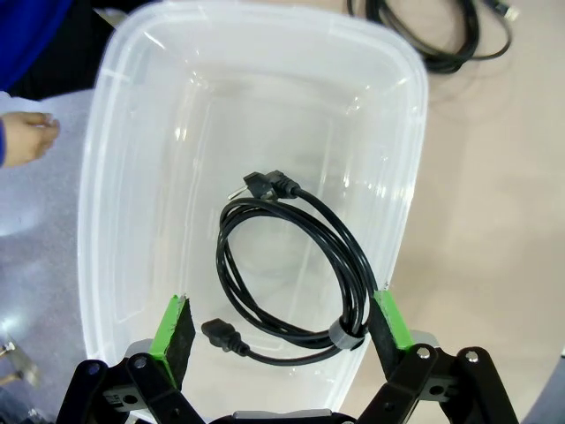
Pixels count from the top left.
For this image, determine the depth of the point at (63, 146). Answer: Along the camera's viewing axis, the point at (63, 146) is 109.6 cm out.
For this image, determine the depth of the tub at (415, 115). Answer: Along the camera's viewing axis, the tub at (415, 115) is 17.0 cm out.
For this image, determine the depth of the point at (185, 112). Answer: Along the camera's viewing axis, the point at (185, 112) is 27.4 cm out.
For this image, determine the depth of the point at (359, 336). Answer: Along the camera's viewing axis, the point at (359, 336) is 18.9 cm out.
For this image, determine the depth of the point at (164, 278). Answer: Along the camera's viewing axis, the point at (164, 278) is 31.2 cm out.
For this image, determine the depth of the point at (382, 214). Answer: Along the camera's viewing axis, the point at (382, 214) is 19.7 cm out.
